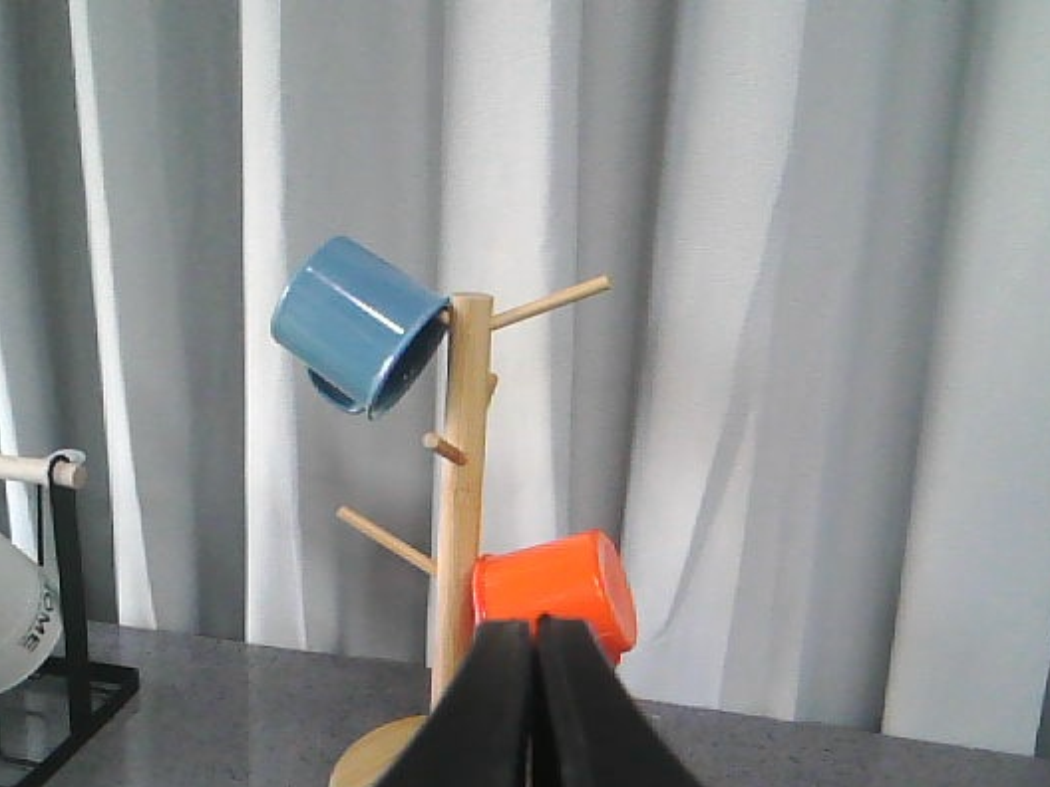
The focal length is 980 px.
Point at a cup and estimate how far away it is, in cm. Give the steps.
Pixel: (356, 318)
Edges: (289, 283), (421, 371)
Apparent size = √((421 - 289)² + (371 - 283)²) = 159 px
Real size ≈ 8.1 cm
Distance from the camera = focal length · real size / apparent size = 980 · 8.1 / 159 = 49.9 cm
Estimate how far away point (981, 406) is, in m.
0.577
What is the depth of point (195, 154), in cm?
66.6
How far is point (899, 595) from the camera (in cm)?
64.6
